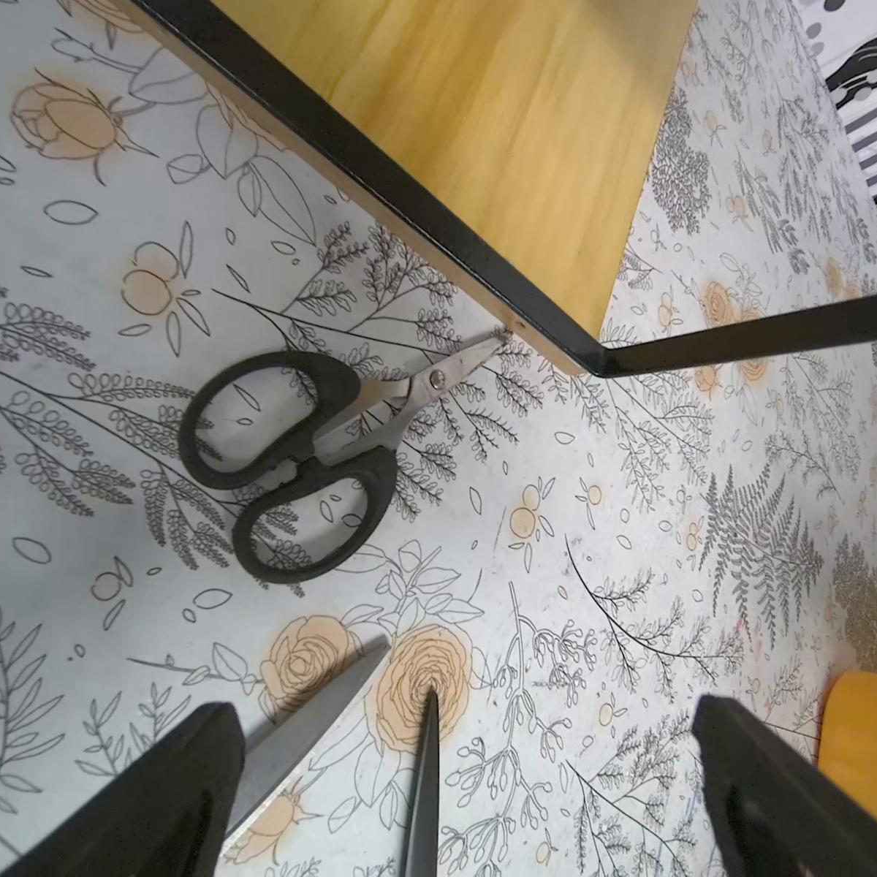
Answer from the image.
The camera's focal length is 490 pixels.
forward end effector travel left to the black scissors located at x=364, y=461:
66 mm
TCP lateral offset to the black scissors located at x=364, y=461:
left by 28 mm
up-down alignment to the black scissors located at x=364, y=461, tool frame:
up by 17 mm
